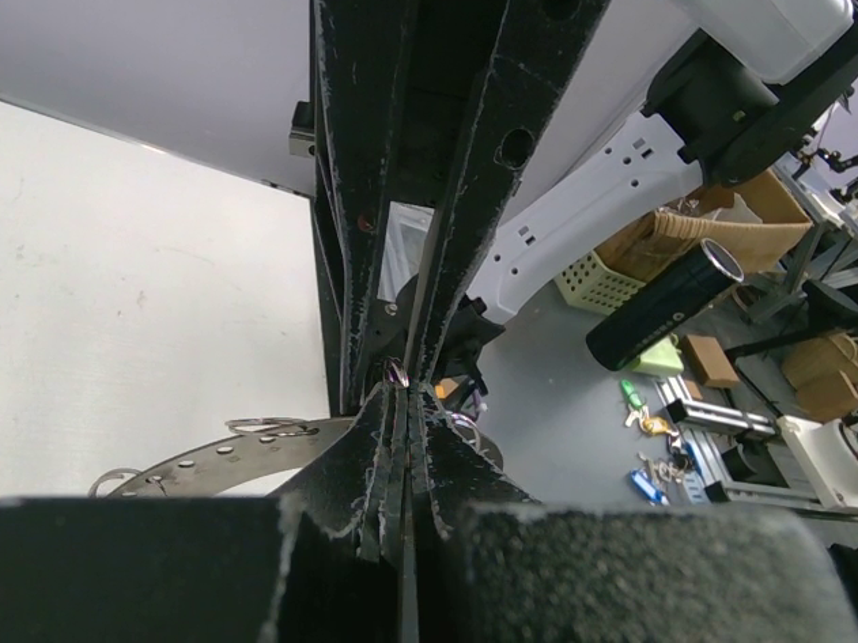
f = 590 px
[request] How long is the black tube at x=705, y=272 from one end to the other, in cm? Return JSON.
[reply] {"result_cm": 21.3}
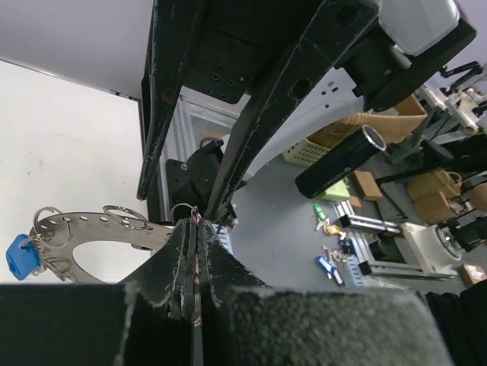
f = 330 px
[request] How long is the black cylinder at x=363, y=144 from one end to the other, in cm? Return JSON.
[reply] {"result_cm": 21.9}
